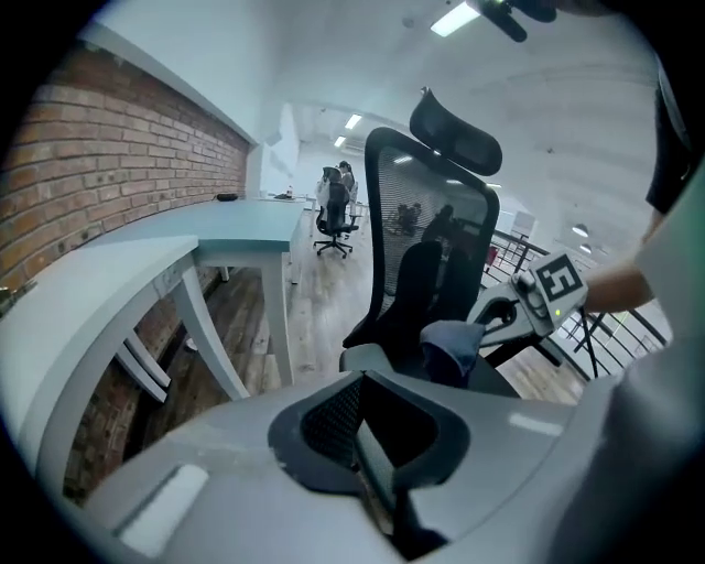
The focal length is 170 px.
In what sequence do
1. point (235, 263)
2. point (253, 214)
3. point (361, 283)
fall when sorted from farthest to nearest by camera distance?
point (361, 283) > point (253, 214) > point (235, 263)

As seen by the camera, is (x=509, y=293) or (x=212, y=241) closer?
(x=509, y=293)

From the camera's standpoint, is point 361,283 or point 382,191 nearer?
point 382,191

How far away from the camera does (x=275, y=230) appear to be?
1.247ft

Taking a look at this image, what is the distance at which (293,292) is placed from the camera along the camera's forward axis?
1459mm

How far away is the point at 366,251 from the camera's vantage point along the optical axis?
2.977m

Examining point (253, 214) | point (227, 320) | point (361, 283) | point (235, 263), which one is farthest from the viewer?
point (361, 283)

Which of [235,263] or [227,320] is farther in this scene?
[227,320]

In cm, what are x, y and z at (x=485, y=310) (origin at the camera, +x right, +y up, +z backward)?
(19.8, -3.2, -22.4)

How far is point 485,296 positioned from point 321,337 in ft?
3.335

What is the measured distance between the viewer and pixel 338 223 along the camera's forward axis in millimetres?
2146

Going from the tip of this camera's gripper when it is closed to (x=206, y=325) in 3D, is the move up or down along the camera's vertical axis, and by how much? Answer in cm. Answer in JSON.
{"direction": "down", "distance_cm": 3.7}

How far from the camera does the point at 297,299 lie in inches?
54.93

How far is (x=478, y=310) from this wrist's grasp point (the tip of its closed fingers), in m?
0.220

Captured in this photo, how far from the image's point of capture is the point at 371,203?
0.331 meters

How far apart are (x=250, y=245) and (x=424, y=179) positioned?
0.433 m

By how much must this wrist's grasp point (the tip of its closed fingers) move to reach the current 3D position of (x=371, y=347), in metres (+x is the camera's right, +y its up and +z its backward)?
(0.012, -0.041, -0.152)

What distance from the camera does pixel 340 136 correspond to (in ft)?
11.215

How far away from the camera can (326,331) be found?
1.142 m

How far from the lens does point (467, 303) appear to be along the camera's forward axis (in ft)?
1.780

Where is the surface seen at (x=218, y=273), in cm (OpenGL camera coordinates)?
(-133.8, 15.3, -129.0)

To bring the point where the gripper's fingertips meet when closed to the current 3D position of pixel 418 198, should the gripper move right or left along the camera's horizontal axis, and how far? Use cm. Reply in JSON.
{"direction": "right", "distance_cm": 13.4}

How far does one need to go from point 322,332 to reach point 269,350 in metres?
0.372

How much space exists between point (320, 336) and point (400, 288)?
83.2 cm

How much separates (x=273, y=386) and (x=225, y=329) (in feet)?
1.823

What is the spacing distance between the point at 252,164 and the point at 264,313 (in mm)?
1889

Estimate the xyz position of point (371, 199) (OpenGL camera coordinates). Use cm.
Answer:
(2.6, 19.3, -32.9)
